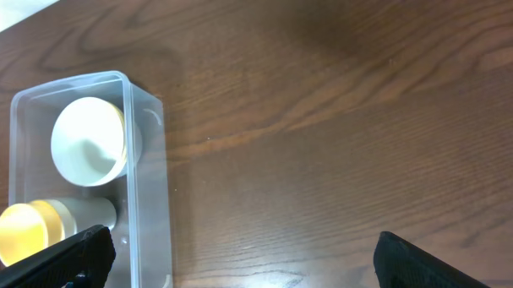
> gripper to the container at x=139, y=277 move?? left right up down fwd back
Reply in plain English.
110 mm to the left, 177 mm down and 140 mm forward, relative to the hand.
